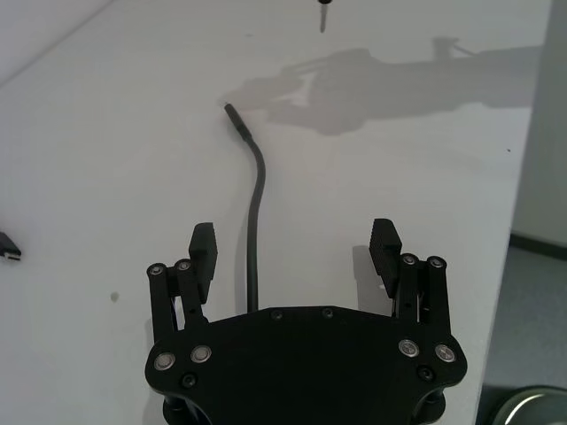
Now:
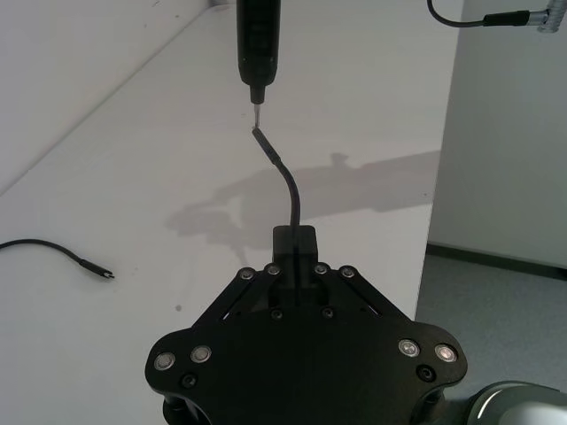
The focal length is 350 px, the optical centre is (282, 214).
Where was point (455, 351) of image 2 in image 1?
on the gripper
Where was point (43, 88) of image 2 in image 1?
out of view
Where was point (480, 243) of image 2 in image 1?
[530, 224]
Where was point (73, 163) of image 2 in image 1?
[46, 90]
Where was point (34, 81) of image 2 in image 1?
out of view
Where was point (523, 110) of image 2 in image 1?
out of view
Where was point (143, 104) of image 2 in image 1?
[137, 26]
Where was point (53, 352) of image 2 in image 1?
out of view
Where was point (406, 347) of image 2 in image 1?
on the gripper
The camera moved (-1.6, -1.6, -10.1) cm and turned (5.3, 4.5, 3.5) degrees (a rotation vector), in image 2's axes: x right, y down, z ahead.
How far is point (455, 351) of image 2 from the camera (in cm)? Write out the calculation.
Match in image 1: it moves with the camera, so can't triangulate
Depth by eye ≈ 10.3 cm
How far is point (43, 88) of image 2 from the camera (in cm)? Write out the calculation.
Match in image 1: out of view, so can't triangulate
Depth by eye ≈ 50.4 cm
